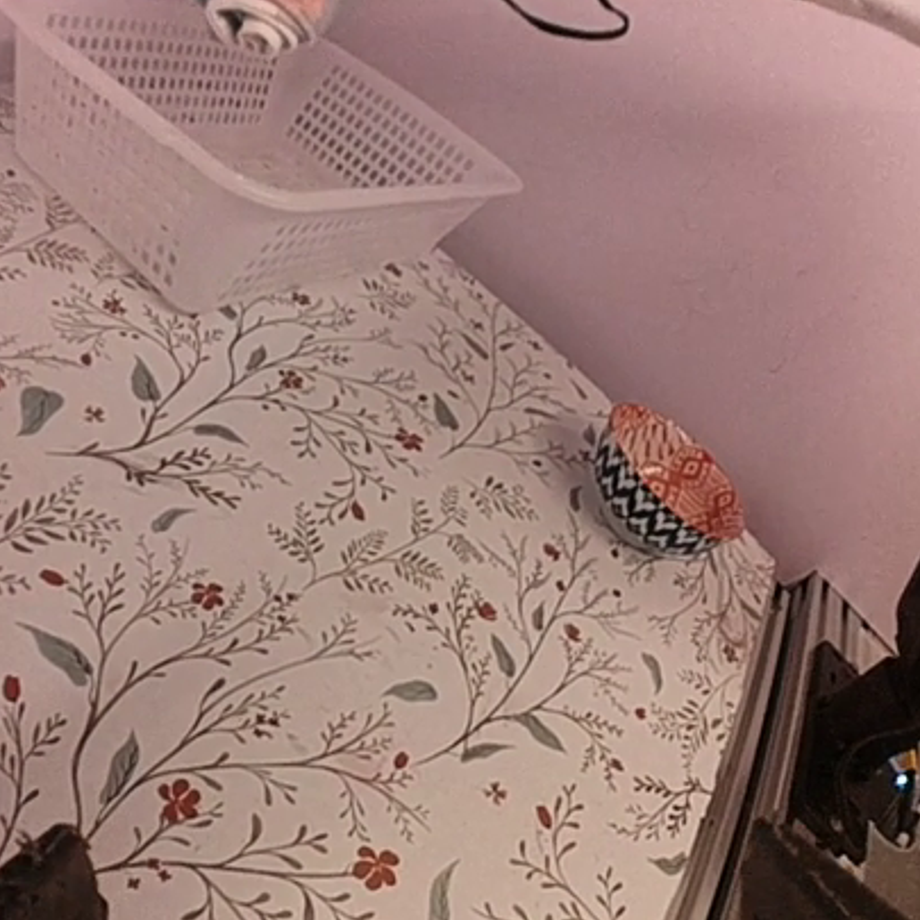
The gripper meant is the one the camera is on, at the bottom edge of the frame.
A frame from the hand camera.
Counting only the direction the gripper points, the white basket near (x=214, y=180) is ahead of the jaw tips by 28.2 cm.
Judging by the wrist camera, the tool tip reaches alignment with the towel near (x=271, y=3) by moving up.
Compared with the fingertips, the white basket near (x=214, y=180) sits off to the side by 9.1 cm to the left.
